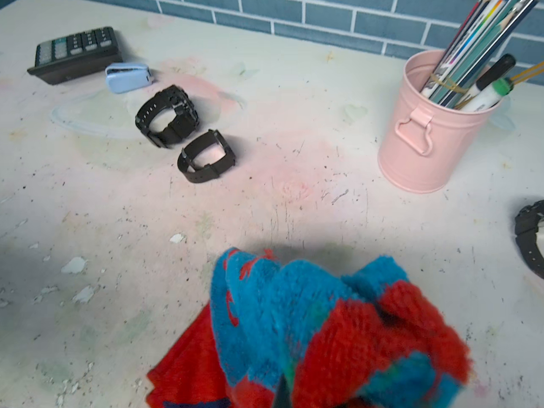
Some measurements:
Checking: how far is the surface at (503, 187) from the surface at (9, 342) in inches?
About 21 inches

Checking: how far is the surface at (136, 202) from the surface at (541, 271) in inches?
About 18 inches

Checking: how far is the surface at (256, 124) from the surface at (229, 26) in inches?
About 12 inches

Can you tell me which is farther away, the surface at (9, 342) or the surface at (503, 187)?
The surface at (503, 187)

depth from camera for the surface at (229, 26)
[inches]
About 24 inches

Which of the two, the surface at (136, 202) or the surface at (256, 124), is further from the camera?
The surface at (256, 124)

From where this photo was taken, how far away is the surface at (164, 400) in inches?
About 9 inches

